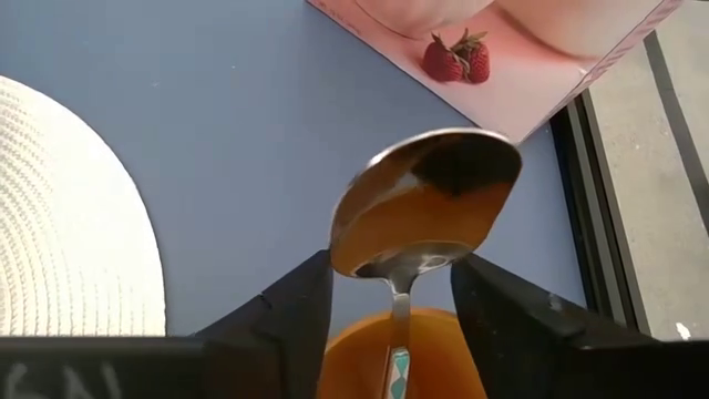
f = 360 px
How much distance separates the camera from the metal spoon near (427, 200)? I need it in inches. 3.0
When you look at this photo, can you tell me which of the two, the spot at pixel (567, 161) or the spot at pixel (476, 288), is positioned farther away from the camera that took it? spot at pixel (567, 161)
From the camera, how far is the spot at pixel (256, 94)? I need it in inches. 9.3
